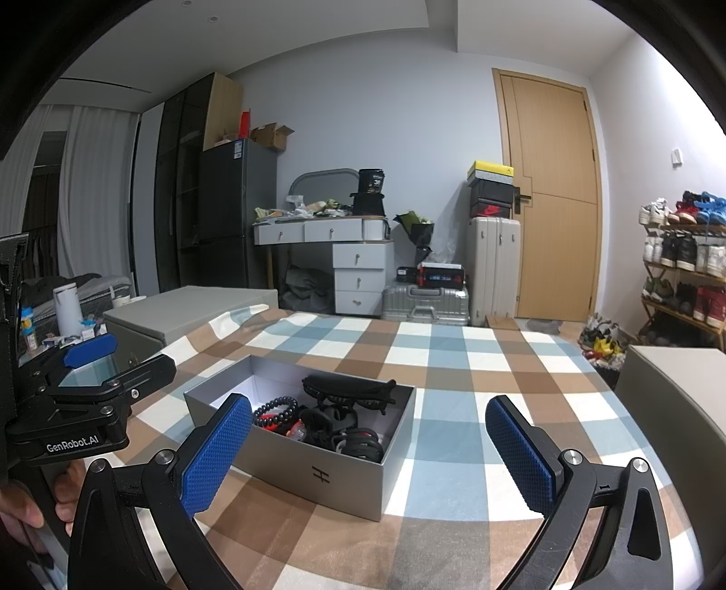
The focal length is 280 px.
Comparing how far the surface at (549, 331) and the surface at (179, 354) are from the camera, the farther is the surface at (549, 331).
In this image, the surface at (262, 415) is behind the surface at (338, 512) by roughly 0.3ft.
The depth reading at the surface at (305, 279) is 6.7ft.
